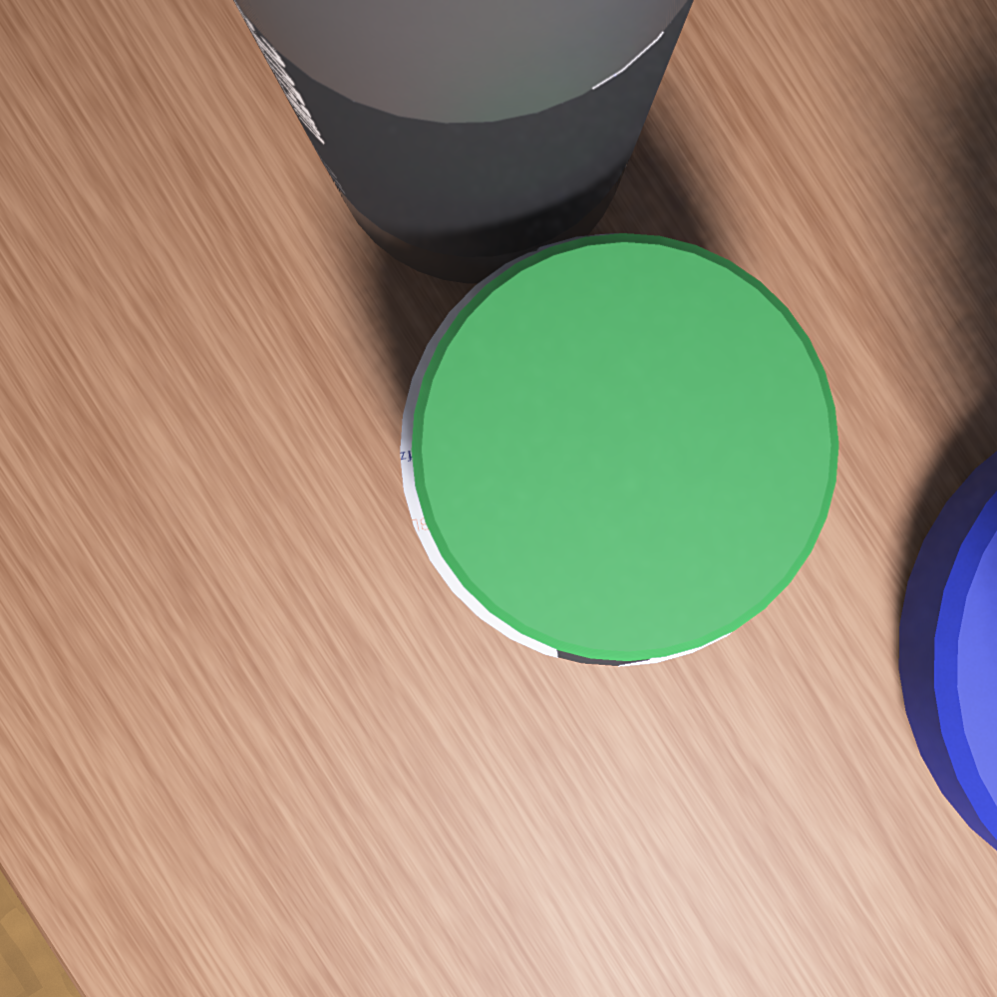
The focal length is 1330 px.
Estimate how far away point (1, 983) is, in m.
1.004
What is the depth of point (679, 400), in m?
0.242
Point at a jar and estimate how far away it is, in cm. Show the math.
Position in the image: (619, 449)
Opposite edges: (401, 471), (837, 427)
Apparent size = √((837 − 401)² + (471 − 427)²) = 438 px
True size ≈ 8.3 cm
Distance = focal length × true size ÷ apparent size = 1330 × 8.3 ÷ 438 = 25.2 cm
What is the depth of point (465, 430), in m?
0.242
